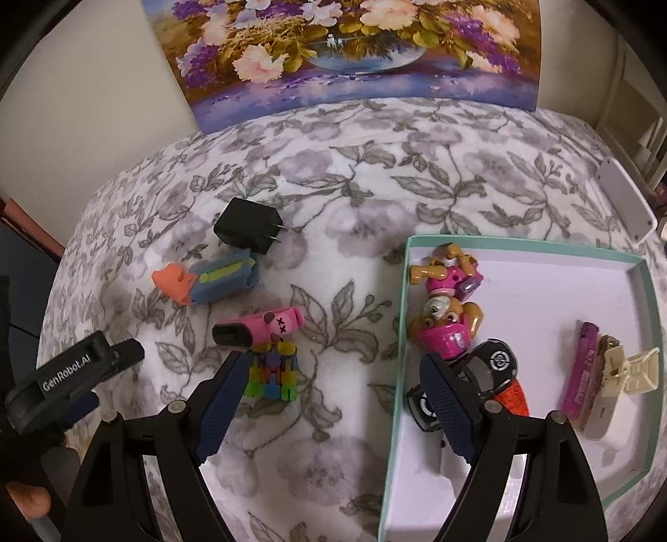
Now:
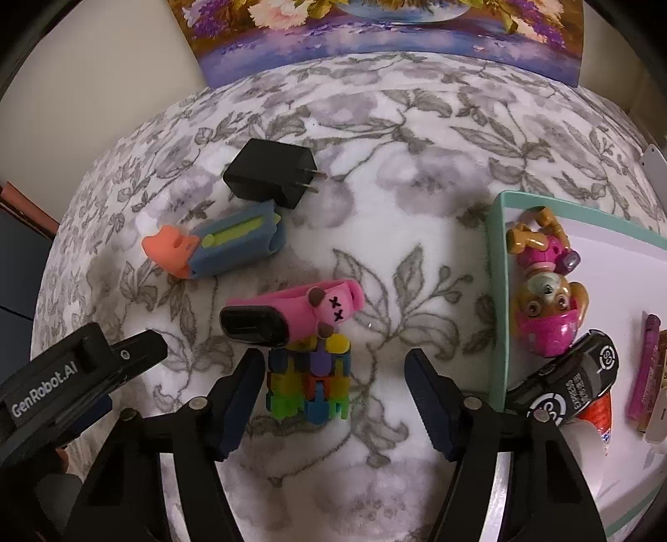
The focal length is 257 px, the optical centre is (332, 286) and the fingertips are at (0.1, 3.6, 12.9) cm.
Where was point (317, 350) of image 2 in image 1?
[271, 351]
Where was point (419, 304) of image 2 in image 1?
[349, 323]
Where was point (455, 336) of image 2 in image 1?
[375, 346]
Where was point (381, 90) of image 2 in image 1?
[337, 148]
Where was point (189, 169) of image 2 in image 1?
[187, 214]
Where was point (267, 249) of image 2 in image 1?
[245, 285]
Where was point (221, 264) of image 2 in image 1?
[213, 295]
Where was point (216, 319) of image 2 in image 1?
[210, 335]
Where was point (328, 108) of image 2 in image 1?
[294, 167]
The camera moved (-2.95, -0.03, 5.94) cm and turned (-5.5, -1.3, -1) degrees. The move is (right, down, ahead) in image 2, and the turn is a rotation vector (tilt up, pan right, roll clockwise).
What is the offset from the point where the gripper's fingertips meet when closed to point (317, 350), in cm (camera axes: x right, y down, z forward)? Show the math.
In image 1: (271, 351)
Lens distortion: small
With the camera's turn undone = (271, 351) rotated by (5.5, 1.3, 1) degrees = (277, 324)
Disparity in x = 277 − 317 = -40 px
Pixels from centre = 277 − 332 = -55 px
Depth = (focal length × move right − pixels from centre × move ahead) / disparity = (257 × (-2.95) − (-55) × 5.94) / (-40) = (-758.15 − (-326.7)) / (-40) = -431.45 / (-40) = 10.8 cm
Right of the camera = (x − centre x) × depth / focal length = (317 − 332) × 10.8 / 257 = -0.6 cm
Down from the camera = (y − centre y) × depth / focal length = (350 − 286) × 10.8 / 257 = 2.7 cm
From the fingertips = (right, down, depth) − fingertips = (-0.6, 2.7, 10.8) − (0.1, 3.6, 12.9) = (-0.7, -0.9, -2.1) cm
Between the fingers? maybe
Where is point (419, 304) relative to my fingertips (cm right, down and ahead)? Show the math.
In image 1: (349, 323)
Lens distortion: small
With the camera's turn undone = (349, 323) rotated by (5.5, 1.3, 1) degrees = (354, 298)
Disparity in x = 354 − 419 = -65 px
Pixels from centre = 354 − 332 = 22 px
Depth = (focal length × move right − pixels from centre × move ahead) / disparity = (257 × (-2.95) − 22 × 5.94) / (-65) = (-758.15 − 130.68) / (-65) = -888.83 / (-65) = 13.7 cm
Right of the camera ≈ 4.9 cm
Down from the camera ≈ 1.0 cm
From the fingertips = (right, down, depth) − fingertips = (4.9, 1.0, 13.7) − (0.1, 3.6, 12.9) = (4.8, -2.6, 0.8) cm
Between the fingers? no
